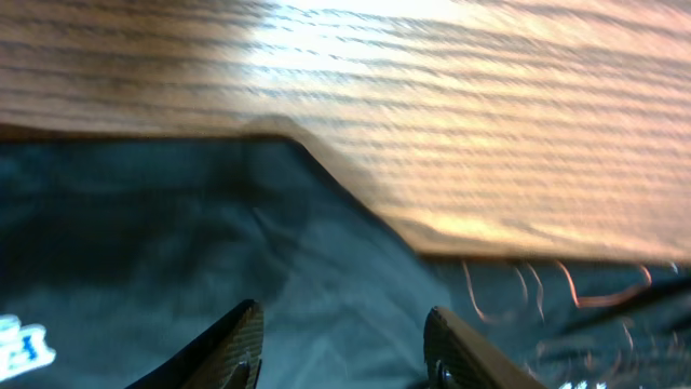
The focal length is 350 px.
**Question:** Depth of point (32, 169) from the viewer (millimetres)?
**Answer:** About 97 mm from the camera.

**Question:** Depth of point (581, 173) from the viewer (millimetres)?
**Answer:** About 167 mm from the camera.

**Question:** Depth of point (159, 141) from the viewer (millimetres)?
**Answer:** About 105 mm from the camera.

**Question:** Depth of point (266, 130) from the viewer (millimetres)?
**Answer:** About 113 mm from the camera.

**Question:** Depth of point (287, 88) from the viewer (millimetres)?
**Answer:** About 108 mm from the camera.

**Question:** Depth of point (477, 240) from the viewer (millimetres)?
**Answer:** About 170 mm from the camera.

